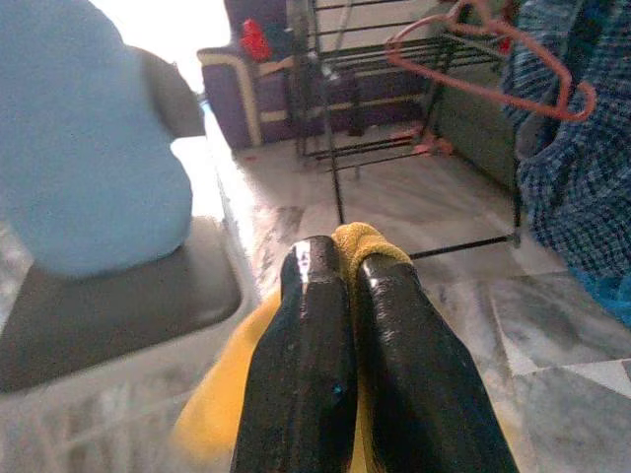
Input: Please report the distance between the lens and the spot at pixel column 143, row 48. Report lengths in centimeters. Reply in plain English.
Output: The camera sees the spot at pixel column 143, row 48 at a depth of 69.9 centimeters.
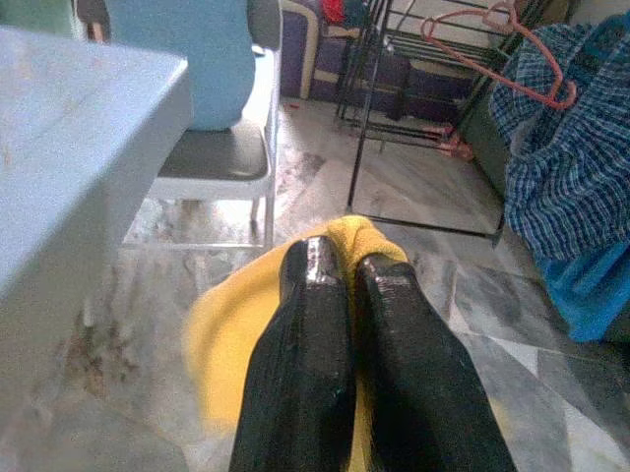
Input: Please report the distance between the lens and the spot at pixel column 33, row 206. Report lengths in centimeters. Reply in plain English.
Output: The camera sees the spot at pixel column 33, row 206 at a depth of 15.1 centimeters.
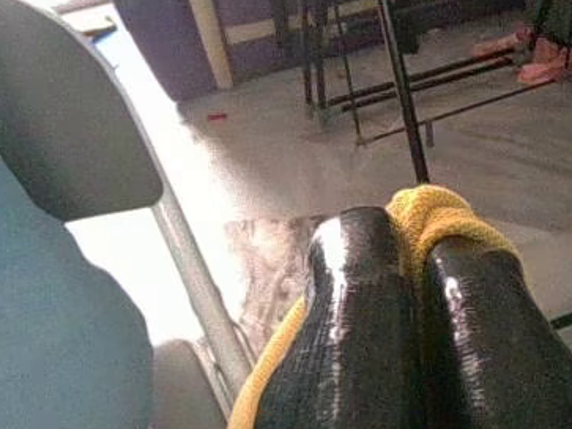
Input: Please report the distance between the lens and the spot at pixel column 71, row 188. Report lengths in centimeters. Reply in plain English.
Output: The camera sees the spot at pixel column 71, row 188 at a depth of 44.4 centimeters.
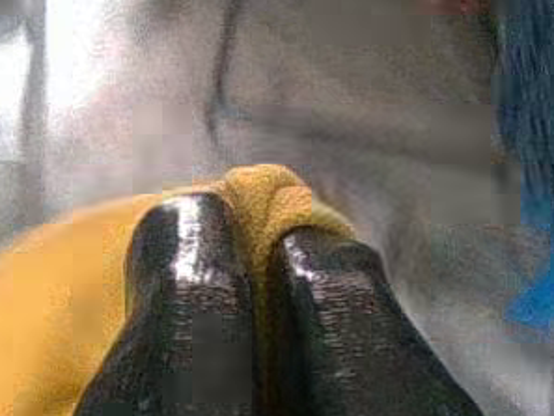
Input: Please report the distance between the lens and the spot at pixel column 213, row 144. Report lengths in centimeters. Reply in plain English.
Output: The camera sees the spot at pixel column 213, row 144 at a depth of 132.4 centimeters.
